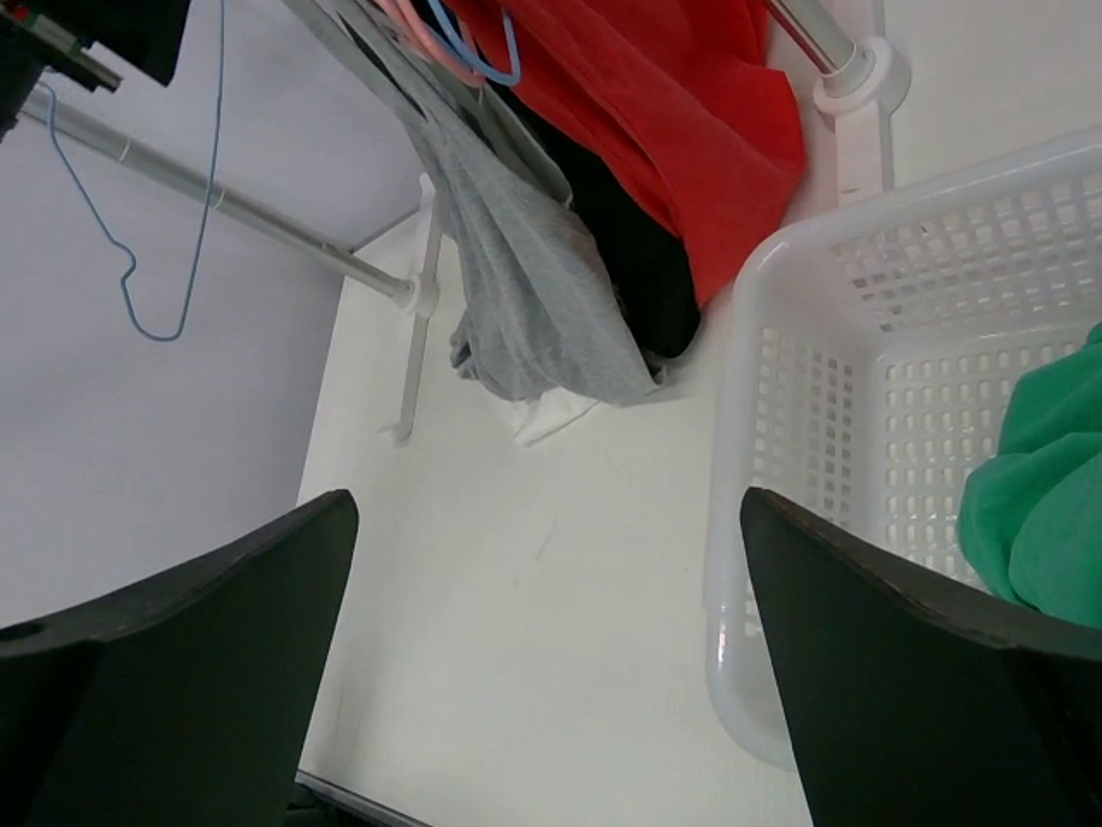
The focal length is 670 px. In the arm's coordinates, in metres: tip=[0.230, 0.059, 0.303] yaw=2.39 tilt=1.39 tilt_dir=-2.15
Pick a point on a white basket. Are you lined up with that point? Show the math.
White basket: pixel (892, 314)
Going straight down, the gripper lands at: (948, 630)
Offset right in the picture ~ 0.018 m (measured parallel to the ground, though from here the point appears left of the landing spot)
Offset up in the picture ~ 0.170 m
Picture right, in the arm's axes = (cos(yaw), sin(yaw)) = (cos(2.39), sin(2.39)) = (-0.731, 0.683)
Picture up, in the arm's axes = (-sin(yaw), cos(yaw)) = (-0.683, -0.731)
Move = offset right * picture right + offset up * picture up = 0.018 * (-0.731, 0.683) + 0.170 * (-0.683, -0.731) = (-0.129, -0.112) m
New position = tip + move = (0.230, 0.059) + (-0.129, -0.112) = (0.101, -0.053) m
Length of the move = sqrt((-0.129)**2 + (-0.112)**2) = 0.171 m
Lined up (within 0.02 m)? 0.171 >= 0.02, so no
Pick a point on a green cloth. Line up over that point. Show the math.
Green cloth: pixel (1030, 503)
Going straight down, the gripper lands at: (948, 630)
Offset right in the picture ~ 0.059 m
Offset up in the picture ~ 0.039 m
Picture right, in the arm's axes = (cos(yaw), sin(yaw)) = (cos(2.39), sin(2.39)) = (-0.731, 0.683)
Picture up, in the arm's axes = (-sin(yaw), cos(yaw)) = (-0.683, -0.731)
Move = offset right * picture right + offset up * picture up = 0.059 * (-0.731, 0.683) + 0.039 * (-0.683, -0.731) = (-0.070, 0.012) m
New position = tip + move = (0.230, 0.059) + (-0.070, 0.012) = (0.160, 0.071) m
Length of the move = sqrt((-0.070)**2 + 0.012**2) = 0.071 m
Lined up to begin with (within 0.02 m)? 0.071 >= 0.02, so no
